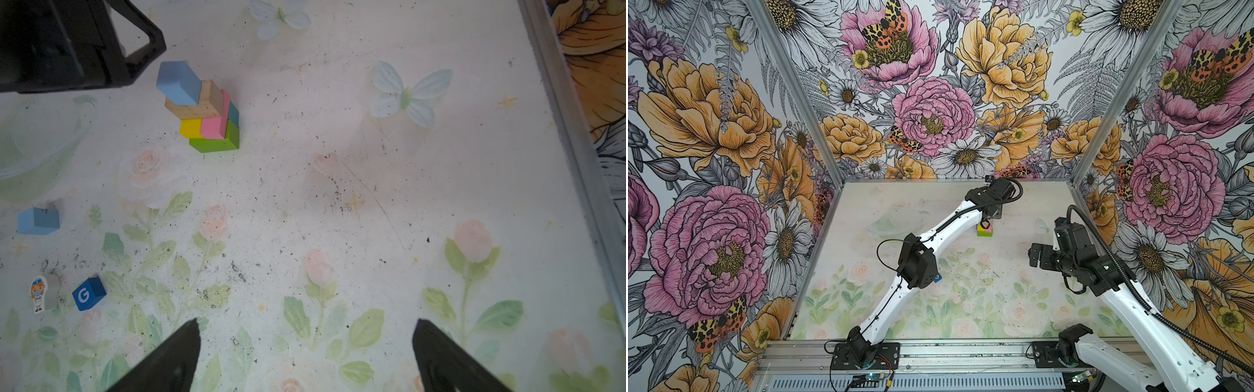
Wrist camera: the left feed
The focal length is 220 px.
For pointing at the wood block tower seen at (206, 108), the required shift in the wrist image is up.
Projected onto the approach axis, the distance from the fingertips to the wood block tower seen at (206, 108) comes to 9.0 inches.
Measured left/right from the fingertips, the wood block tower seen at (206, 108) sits 4.7 inches left.
